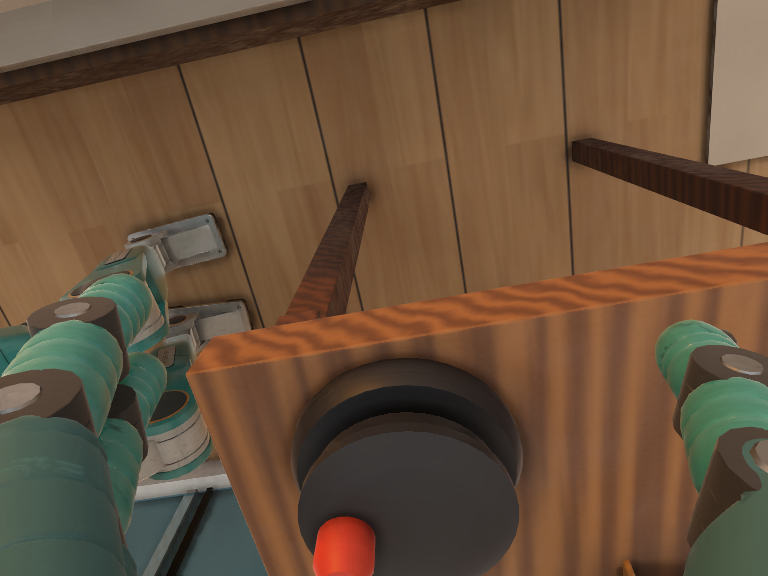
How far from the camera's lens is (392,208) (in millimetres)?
1012

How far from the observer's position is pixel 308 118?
0.946 metres

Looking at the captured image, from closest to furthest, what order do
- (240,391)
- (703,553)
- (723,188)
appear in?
1. (703,553)
2. (240,391)
3. (723,188)

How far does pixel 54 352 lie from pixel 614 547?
306 mm

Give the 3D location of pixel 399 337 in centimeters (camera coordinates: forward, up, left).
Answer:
(22.8, -2.4, -0.7)

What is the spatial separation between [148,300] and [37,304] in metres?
1.246

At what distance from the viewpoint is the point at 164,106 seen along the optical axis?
943mm

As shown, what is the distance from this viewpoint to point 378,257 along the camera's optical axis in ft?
3.460

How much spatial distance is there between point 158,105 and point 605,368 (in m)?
0.988

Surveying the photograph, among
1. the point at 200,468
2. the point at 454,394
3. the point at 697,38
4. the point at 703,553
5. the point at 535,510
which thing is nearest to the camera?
the point at 703,553

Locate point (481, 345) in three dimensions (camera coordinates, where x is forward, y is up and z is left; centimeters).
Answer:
(22.7, -2.8, -4.7)

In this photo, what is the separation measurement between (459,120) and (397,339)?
812 millimetres

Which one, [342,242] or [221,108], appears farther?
[221,108]

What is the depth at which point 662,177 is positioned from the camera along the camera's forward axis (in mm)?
634

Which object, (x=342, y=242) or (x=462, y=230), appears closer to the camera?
(x=342, y=242)

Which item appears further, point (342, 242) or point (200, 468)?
point (200, 468)

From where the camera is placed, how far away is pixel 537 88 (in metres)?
0.918

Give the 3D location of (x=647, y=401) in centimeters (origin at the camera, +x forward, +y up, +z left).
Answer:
(23.8, -5.7, -13.2)

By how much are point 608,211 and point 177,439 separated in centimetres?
92.1

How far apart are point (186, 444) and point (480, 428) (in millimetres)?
605

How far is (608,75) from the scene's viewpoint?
90.7cm

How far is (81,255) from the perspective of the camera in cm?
106.6

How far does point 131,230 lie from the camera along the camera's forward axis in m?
1.041
